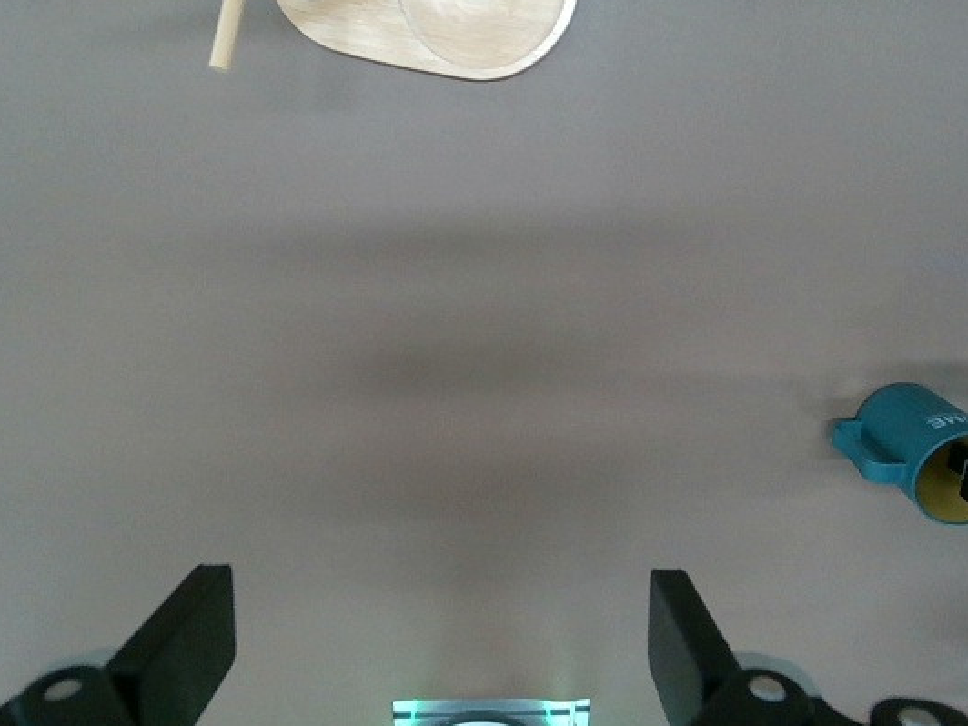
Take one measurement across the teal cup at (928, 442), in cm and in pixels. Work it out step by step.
Physical span ≈ 7.7 cm
Edge pixels: (899, 489), (953, 404)
Span in the image = sqrt((953 - 899)^2 + (489 - 404)^2) = 101 px
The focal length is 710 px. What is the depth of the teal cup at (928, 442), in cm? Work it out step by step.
Distance from the camera = focal length * physical span / span in the image = 710 * 7.7 / 101 = 54.1 cm
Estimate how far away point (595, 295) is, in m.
0.562
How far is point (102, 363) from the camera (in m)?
0.575
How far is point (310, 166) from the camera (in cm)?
52.9
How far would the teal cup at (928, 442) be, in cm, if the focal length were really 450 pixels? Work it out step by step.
Distance from the camera = focal length * physical span / span in the image = 450 * 7.7 / 101 = 34.3 cm
